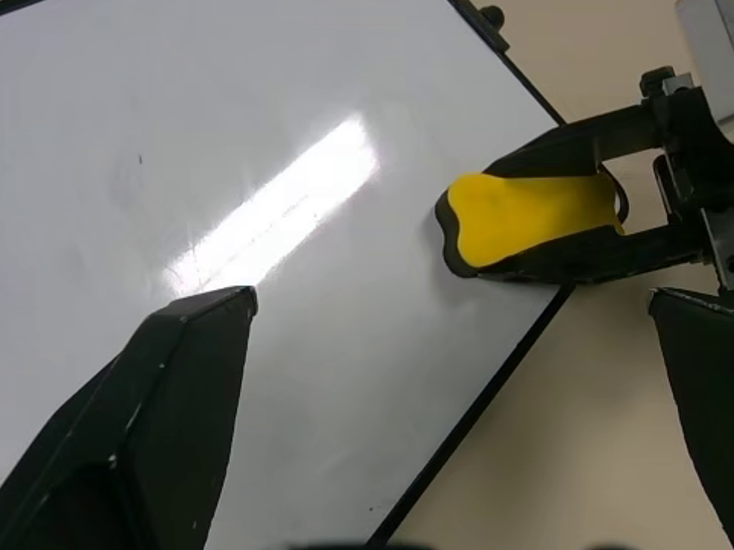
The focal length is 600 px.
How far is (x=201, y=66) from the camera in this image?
0.201 m

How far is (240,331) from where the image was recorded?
0.322 feet

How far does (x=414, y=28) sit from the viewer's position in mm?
249

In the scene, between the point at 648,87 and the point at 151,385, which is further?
the point at 648,87

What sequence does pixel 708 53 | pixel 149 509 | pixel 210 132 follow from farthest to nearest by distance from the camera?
pixel 210 132, pixel 708 53, pixel 149 509

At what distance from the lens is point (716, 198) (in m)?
0.172

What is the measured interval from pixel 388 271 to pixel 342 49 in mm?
91

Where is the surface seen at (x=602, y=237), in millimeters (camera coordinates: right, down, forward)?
(80, -13, 198)

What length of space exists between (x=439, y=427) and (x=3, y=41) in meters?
0.175

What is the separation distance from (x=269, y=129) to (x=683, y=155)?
0.134 m

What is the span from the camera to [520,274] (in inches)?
8.33

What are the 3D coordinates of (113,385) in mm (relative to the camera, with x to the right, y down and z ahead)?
(-28, 12, 68)

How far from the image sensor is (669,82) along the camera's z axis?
0.638 feet

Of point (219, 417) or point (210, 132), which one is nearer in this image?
point (219, 417)

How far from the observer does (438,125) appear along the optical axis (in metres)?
0.235

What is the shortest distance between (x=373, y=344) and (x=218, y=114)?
0.296 feet

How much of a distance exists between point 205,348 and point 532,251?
15.0 cm

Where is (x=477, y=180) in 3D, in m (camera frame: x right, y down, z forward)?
(0.041, -0.035, 0.217)

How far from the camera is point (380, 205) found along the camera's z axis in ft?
0.696

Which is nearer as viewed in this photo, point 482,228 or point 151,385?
point 151,385

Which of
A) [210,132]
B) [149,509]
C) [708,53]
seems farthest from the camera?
[210,132]

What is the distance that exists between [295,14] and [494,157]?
96 millimetres

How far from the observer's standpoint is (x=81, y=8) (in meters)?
0.191
